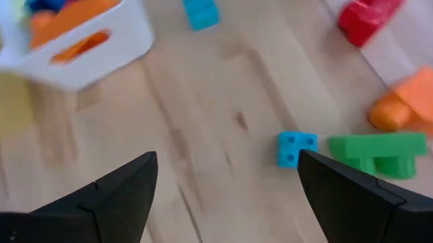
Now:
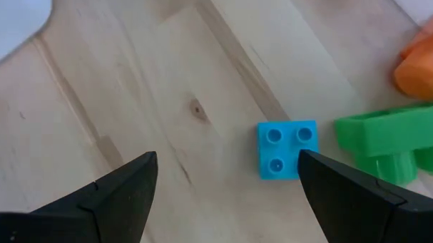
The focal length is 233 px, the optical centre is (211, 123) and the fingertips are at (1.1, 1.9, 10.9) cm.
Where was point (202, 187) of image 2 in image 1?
[239, 171]
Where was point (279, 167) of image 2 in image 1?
[292, 159]
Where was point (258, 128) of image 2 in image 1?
[280, 135]
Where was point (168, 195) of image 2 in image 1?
[215, 174]
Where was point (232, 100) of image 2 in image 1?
[264, 116]
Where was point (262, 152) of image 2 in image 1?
[282, 148]
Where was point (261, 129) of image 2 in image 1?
[283, 135]
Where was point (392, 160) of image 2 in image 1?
[359, 162]
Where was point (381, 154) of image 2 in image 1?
[353, 158]
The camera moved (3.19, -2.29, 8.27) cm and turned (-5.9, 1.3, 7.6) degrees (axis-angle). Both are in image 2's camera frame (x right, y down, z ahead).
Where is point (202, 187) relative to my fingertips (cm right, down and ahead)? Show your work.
Match in image 1: (239, 171)
Lens distortion: small
Without the rotation = (239, 171) rotated by (5.9, -1.3, -7.6) degrees = (238, 143)
Parallax in y = 143 - 187 = -44 px
Pixels from centre = 143 - 123 = 20 px
Depth = (focal length * move down - pixels from centre * move ahead) / parallax = (233 * (-2.29) - 20 * 8.27) / (-44) = (-533.57 - 165.4) / (-44) = -698.97 / (-44) = 15.9 cm
Right of the camera = (x - centre x) * depth / focal length = (202 - 211) * 15.9 / 233 = -0.6 cm
Down from the camera = (y - centre y) * depth / focal length = (187 - 123) * 15.9 / 233 = 4.4 cm
Offset = (right, down, depth) - fingertips = (-0.6, 4.4, 15.9) - (1.1, 1.9, 10.9) = (-1.7, 2.5, 5.0) cm
Is that point where the fingertips would close? no
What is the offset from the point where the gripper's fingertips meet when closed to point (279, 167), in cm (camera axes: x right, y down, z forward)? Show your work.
Match in image 1: (292, 159)
Lens distortion: small
Without the rotation = (292, 159) rotated by (5.9, -1.3, -7.6) degrees = (288, 124)
Parallax in y = 124 - 167 = -43 px
Pixels from centre = 124 - 123 = 1 px
Depth = (focal length * move down - pixels from centre * move ahead) / parallax = (233 * (-2.29) - 1 * 8.27) / (-43) = (-533.57 - 8.27) / (-43) = -541.84 / (-43) = 12.6 cm
Right of the camera = (x - centre x) * depth / focal length = (279 - 211) * 12.6 / 233 = 3.7 cm
Down from the camera = (y - centre y) * depth / focal length = (167 - 123) * 12.6 / 233 = 2.4 cm
Offset = (right, down, depth) - fingertips = (3.7, 2.4, 12.6) - (1.1, 1.9, 10.9) = (2.6, 0.5, 1.7) cm
Is that point where the fingertips would close? maybe
